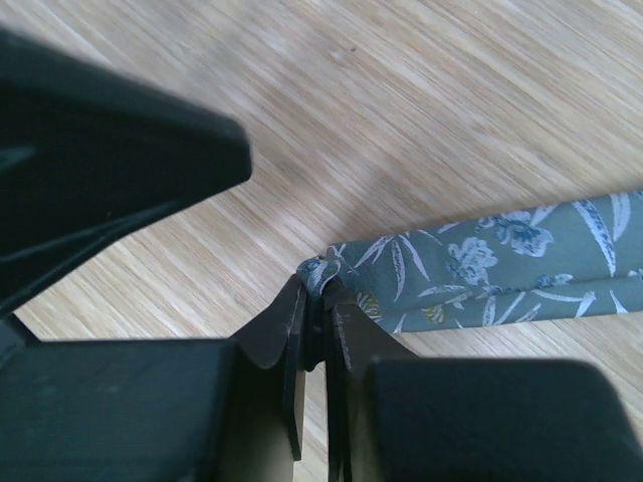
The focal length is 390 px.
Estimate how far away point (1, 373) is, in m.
0.033
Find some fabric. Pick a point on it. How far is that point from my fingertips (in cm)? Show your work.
Where the fingertips would meet: at (315, 288), depth ≈ 14.9 cm
Fabric: at (566, 260), depth ≈ 14.1 cm
Forward = object depth − fingertip depth = 14.1 − 14.9 = -0.8 cm
Right of the fingertips ≈ 9.1 cm
Down from the fingertips ≈ -1.1 cm
Distance = √(forward² + right² + down²) = √((-0.8)² + 9.1² + (-1.1)²) = 9.2 cm
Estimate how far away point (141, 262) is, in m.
0.191
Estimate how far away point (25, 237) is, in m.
0.063
